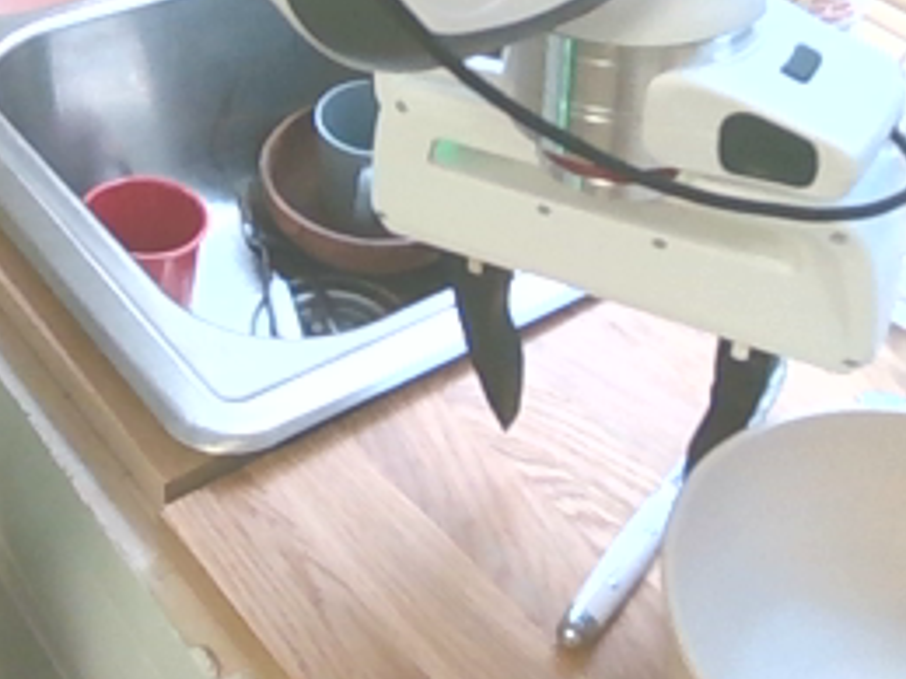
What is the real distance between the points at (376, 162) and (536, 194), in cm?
7.0
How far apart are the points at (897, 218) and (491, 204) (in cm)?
14.3
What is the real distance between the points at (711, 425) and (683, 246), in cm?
8.7
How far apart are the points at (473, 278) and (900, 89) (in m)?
0.181
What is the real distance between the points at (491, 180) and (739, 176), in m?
0.101
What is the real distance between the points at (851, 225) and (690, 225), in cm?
5.8
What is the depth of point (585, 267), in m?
0.518
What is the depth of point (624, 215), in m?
0.496
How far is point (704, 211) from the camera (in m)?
0.478
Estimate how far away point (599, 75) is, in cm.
44.1
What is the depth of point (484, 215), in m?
0.534
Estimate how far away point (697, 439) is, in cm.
54.0
